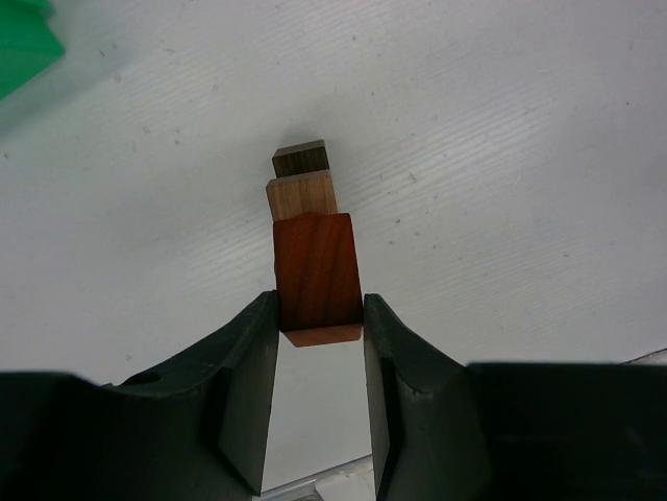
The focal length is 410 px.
Please, the length of the small reddish-brown wood block at column 318, row 287? I need it in mm. No need to be exact. Digits only.
=> 50
How wide does the hand have to open to take the small reddish-brown wood block at column 318, row 287? I need it in mm. No need to be exact. Digits only.
=> 30
For the small reddish-brown wood block at column 318, row 287 and the dark brown block at column 306, row 157, which is farther from the camera?
=> dark brown block
